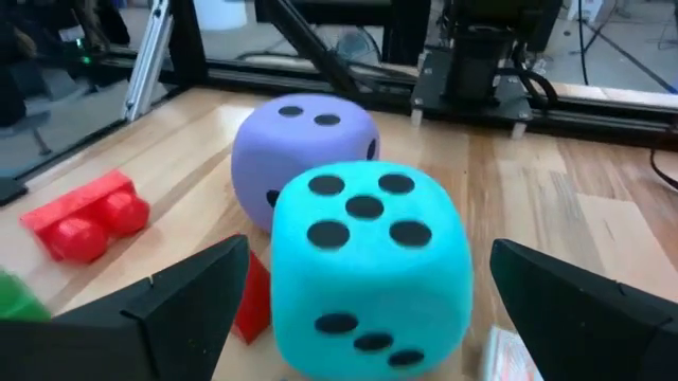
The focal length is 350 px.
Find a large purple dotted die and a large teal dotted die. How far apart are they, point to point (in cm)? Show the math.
Large purple dotted die: pixel (302, 148), depth ≈ 20.1 cm
Large teal dotted die: pixel (364, 264), depth ≈ 12.5 cm
Gap in the image plane ≈ 6.0 cm
Depth gap = 20.1 - 12.5 = 7.6 cm
Total distance = √(gap in the image plane² + depth gap²) = √(6.0² + 7.6²) = 9.7 cm
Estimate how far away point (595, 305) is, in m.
0.068
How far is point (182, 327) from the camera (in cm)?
7.1
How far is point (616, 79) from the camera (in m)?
3.108
